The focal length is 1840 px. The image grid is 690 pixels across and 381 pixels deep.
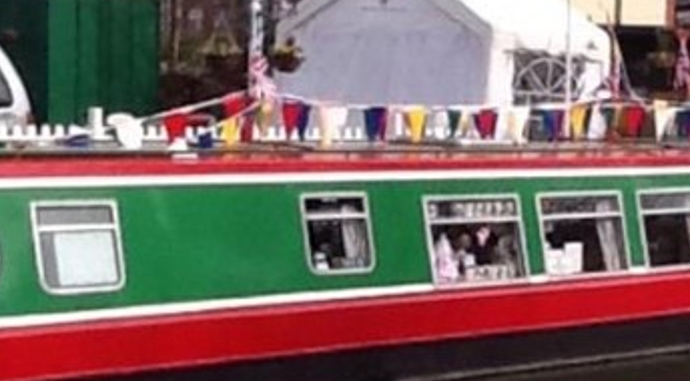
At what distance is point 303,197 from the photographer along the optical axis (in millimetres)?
12634

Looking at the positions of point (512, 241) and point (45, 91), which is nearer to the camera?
point (512, 241)

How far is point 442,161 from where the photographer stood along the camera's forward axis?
1349 cm

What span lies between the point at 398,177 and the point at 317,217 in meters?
0.76

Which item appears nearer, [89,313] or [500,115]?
[89,313]

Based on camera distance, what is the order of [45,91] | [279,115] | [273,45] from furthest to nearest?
[273,45] > [45,91] > [279,115]

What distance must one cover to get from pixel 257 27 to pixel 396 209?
88.1 inches

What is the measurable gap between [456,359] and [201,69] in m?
14.8

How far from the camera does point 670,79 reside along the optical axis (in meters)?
26.0

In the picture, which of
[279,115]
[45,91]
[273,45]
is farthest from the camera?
[273,45]

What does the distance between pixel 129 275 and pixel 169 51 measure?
17.4m

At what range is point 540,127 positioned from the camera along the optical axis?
50.6ft

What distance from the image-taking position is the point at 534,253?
14.0m

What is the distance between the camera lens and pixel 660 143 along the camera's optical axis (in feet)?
51.8

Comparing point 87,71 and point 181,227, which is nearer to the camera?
point 181,227

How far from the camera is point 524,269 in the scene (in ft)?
45.6

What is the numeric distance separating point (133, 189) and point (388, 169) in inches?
83.9

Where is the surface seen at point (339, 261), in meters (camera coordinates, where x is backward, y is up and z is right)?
(-12.78, -0.49, -0.03)

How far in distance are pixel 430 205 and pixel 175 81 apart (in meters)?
13.7

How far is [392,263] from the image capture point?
13.0 metres

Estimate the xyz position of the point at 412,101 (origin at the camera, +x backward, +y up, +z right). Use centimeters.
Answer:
(-2386, 116, 87)

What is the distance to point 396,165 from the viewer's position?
13.1m

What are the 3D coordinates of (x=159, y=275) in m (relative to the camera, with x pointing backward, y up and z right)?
(-11.69, -0.54, -1.17)
